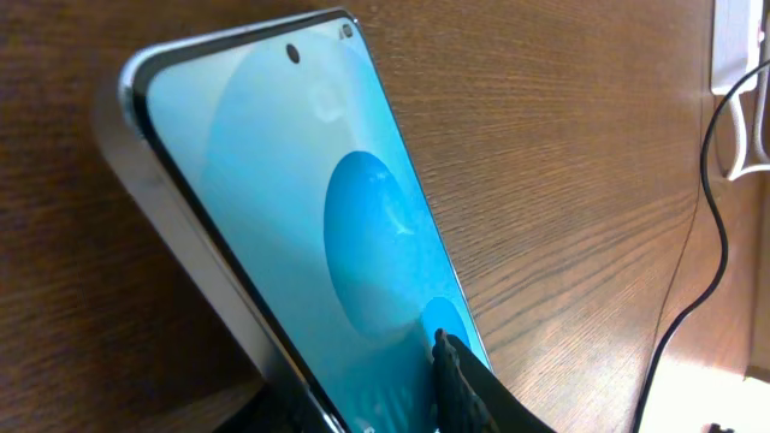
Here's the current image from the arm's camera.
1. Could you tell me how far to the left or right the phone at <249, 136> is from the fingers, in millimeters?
left by 20
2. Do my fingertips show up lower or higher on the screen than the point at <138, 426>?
higher
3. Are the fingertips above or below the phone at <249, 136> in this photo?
below
